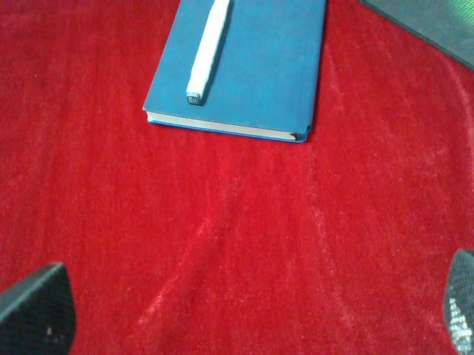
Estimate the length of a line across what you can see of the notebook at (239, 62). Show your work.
Real size ≈ 15.6 cm
Opposite edges: (162, 54), (317, 71)
Apparent size = sqrt((317 - 162)^2 + (71 - 54)^2) = 156 px
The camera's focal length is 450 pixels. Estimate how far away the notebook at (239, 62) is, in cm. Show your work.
Depth = focal length * real size / apparent size = 450 * 15.6 / 156 = 45.0 cm
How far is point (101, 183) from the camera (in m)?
0.402
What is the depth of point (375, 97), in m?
0.447
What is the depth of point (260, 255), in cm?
36.5
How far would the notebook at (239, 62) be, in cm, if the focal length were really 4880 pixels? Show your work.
Depth = focal length * real size / apparent size = 4880 * 15.6 / 156 = 488.0 cm
